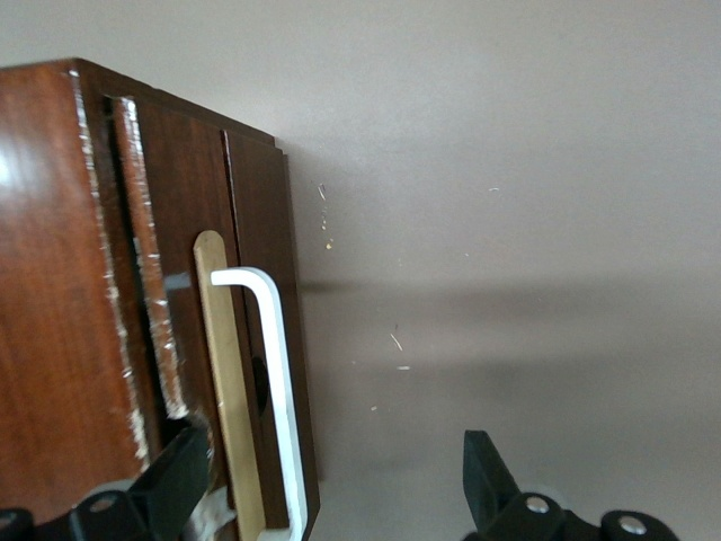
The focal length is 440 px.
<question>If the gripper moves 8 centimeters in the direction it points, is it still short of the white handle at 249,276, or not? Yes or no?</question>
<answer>no</answer>
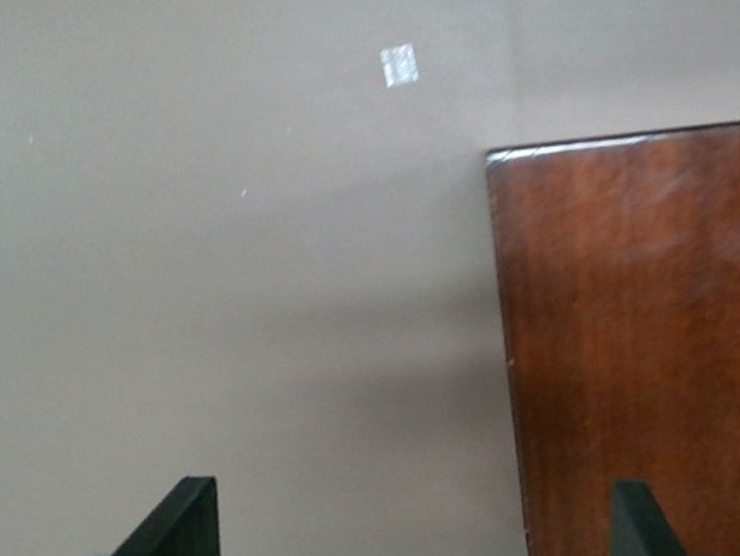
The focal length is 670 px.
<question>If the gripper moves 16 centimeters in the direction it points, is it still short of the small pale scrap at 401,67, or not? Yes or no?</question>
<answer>yes</answer>
